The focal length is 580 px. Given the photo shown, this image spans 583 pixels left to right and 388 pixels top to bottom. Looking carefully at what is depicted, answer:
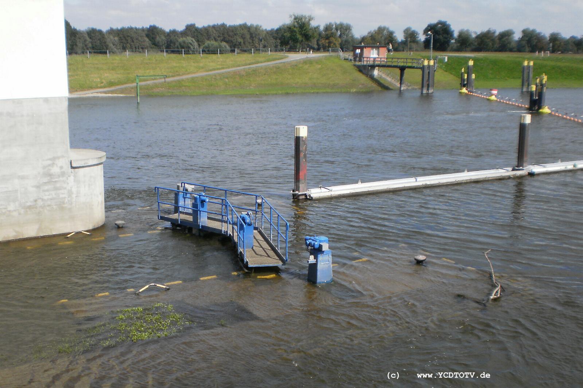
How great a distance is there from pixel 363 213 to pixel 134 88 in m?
56.8

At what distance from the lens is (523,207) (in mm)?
19891

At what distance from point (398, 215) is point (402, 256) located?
13.8 ft

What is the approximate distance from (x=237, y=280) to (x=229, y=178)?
39.4ft

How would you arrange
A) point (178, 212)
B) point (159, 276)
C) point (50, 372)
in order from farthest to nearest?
point (178, 212) → point (159, 276) → point (50, 372)

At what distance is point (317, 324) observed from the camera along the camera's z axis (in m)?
11.1

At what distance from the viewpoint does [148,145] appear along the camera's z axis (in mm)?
34312

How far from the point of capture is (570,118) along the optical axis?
43.3 m

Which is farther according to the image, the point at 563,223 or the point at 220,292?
the point at 563,223

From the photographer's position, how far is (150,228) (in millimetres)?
17656

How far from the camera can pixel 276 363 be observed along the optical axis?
9.68 m

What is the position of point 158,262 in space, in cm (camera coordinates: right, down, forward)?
(-336, 173, 1454)

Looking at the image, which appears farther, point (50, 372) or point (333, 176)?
point (333, 176)

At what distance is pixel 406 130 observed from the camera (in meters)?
39.6

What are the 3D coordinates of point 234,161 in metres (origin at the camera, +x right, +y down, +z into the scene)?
(-2.89, -1.64, 29.05)

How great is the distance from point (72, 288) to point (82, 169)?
4.55 m

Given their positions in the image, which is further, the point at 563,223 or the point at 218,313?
the point at 563,223

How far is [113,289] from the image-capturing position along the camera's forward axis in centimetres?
1271

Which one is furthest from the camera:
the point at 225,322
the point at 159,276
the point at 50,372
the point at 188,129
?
the point at 188,129

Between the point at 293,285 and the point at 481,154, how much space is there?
67.7ft

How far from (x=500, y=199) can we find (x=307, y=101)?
1679 inches

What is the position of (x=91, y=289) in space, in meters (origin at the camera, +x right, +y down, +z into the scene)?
(-4.40, 2.11, 12.66)

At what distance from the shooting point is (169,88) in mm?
71062
